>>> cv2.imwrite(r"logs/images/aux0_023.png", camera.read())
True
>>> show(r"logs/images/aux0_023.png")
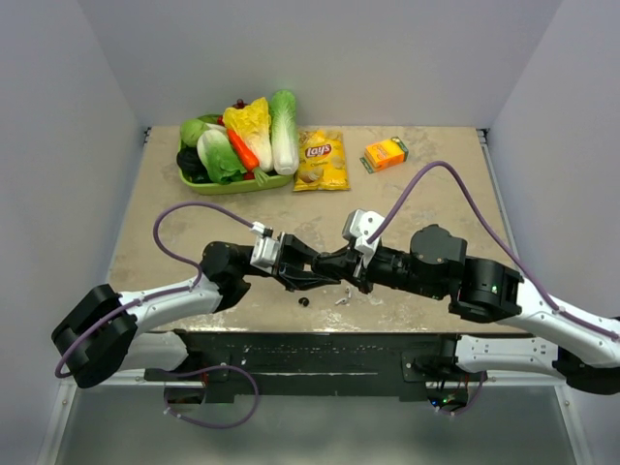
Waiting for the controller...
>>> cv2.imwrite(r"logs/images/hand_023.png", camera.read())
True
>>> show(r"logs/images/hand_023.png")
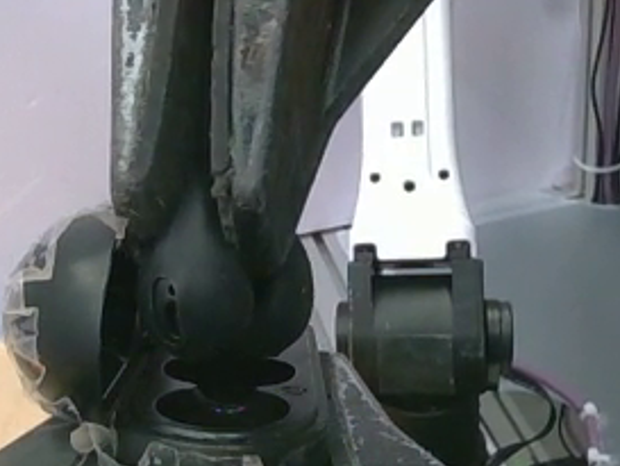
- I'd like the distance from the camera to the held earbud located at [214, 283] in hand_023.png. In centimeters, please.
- 9.3 centimeters
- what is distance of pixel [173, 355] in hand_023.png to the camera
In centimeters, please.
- 10.1 centimeters
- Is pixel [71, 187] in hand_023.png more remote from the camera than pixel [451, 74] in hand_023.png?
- yes
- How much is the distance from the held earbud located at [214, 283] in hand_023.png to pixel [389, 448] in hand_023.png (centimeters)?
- 2.9 centimeters
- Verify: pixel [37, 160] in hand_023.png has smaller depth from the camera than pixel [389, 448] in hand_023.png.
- no
